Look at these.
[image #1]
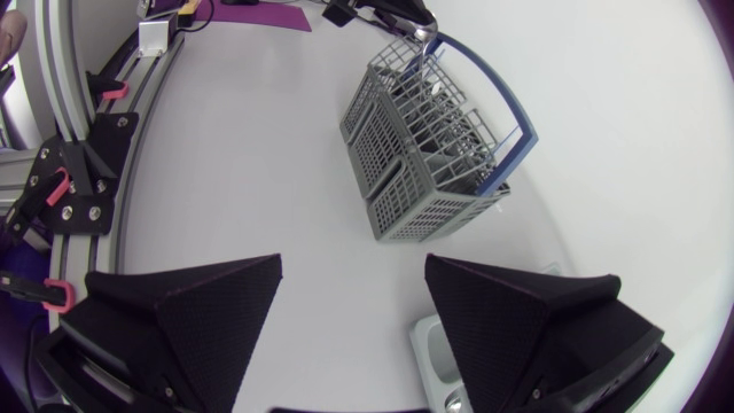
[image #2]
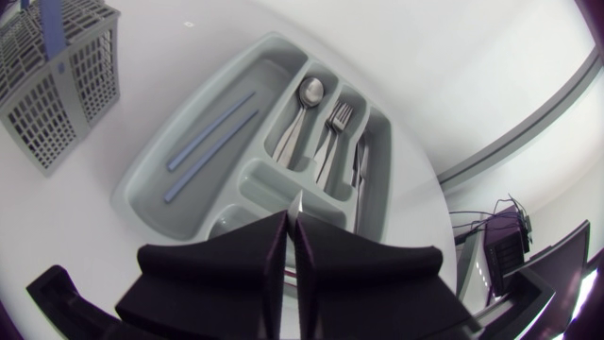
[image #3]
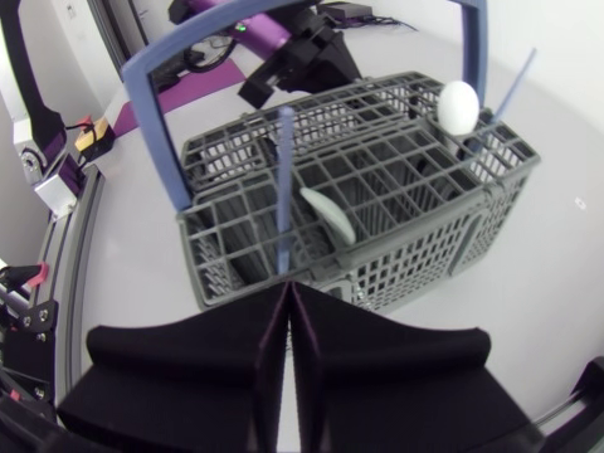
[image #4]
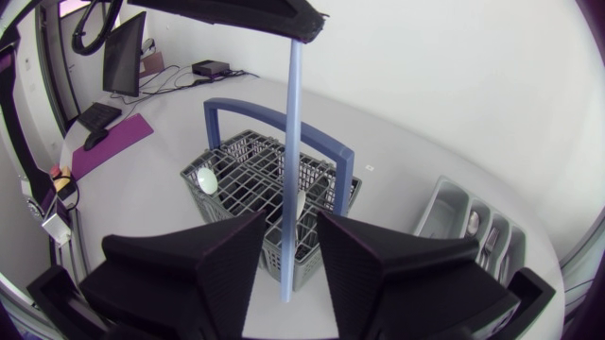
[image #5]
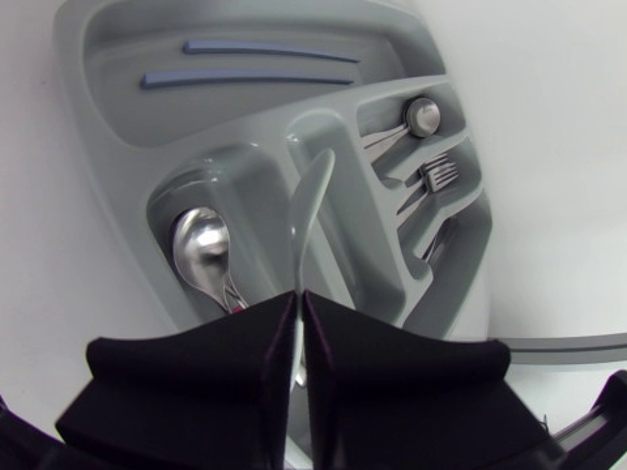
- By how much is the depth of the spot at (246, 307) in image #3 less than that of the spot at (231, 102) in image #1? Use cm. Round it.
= 28
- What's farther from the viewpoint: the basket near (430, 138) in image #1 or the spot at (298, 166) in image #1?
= spot at (298, 166) in image #1
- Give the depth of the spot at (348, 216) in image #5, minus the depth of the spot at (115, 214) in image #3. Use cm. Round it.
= -18
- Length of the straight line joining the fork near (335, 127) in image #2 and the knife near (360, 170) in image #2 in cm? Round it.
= 8
